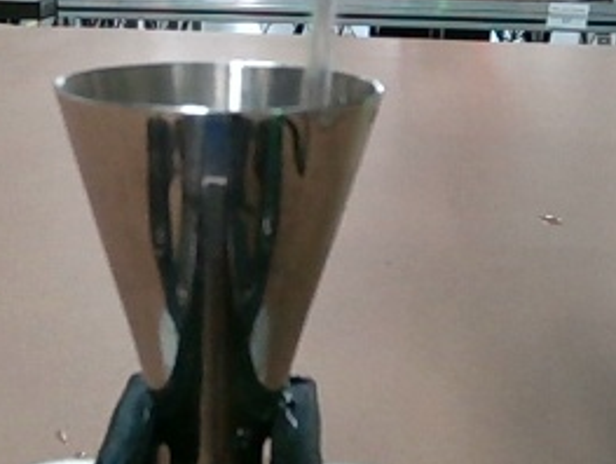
Prompt: In three-dimensional space, how far apart are the point at column 64, row 235 and the jigger seen at column 216, row 226, in inches?
Response: ~15.8 inches

Prompt: In three-dimensional space, how far apart are the point at column 230, row 71 and the point at column 577, row 48, in inches?
Response: ~44.3 inches

Prompt: In three-dimensional space, how far apart are the point at column 483, row 198 and the point at column 589, row 333, in inches?
Response: ~7.3 inches

Prompt: In three-dimensional space, how far apart are the point at column 71, row 291 and the point at column 113, row 160, in inches?
Response: ~13.1 inches

Prompt: Relative to the camera, is the point at column 483, row 198 nearer than the jigger seen at column 216, row 226? Yes or no?
Response: no

Prompt: Hey, which is nearer the camera, the point at column 577, row 48 or the point at column 589, row 333?
Response: the point at column 589, row 333

Prompt: Give the depth of the point at column 230, row 71 relative to the camera. In inches, please.
Response: ~5.6 inches

Prompt: How far off is the point at column 71, row 291 from whoever took this picture, in inches?
Response: ~16.9 inches

